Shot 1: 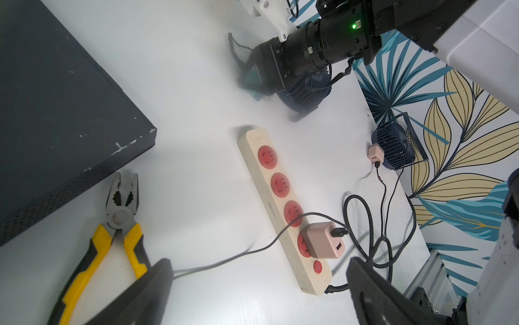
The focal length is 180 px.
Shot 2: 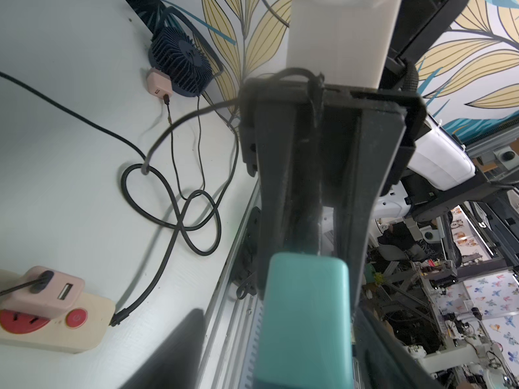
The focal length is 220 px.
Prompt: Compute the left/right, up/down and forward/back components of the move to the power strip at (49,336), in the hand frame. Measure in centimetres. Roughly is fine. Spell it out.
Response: Twenty-one centimetres to the left, eleven centimetres down, six centimetres forward

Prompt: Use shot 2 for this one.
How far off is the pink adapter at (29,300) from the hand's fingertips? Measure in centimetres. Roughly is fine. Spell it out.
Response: Twenty-one centimetres

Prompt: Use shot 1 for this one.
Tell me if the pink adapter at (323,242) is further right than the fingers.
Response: Yes

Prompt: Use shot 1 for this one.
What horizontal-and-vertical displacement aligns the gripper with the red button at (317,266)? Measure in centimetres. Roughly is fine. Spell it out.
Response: Nine centimetres to the right, sixteen centimetres down

